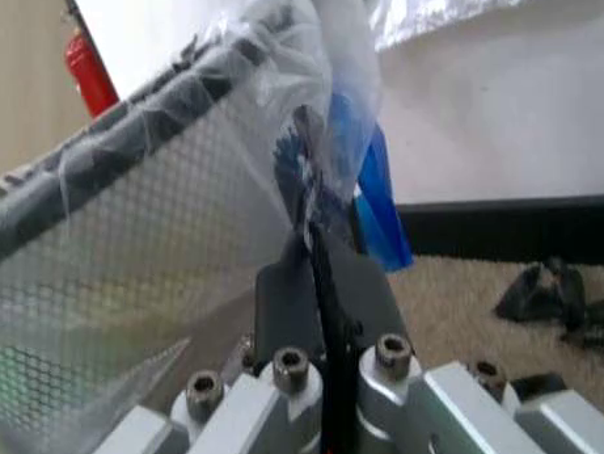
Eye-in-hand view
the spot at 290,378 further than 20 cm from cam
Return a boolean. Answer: false
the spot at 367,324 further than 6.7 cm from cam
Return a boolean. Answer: true
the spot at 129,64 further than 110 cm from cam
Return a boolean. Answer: false
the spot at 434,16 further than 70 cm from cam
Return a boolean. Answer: false
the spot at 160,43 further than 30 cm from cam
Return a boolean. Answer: true
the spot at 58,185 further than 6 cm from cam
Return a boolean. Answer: true
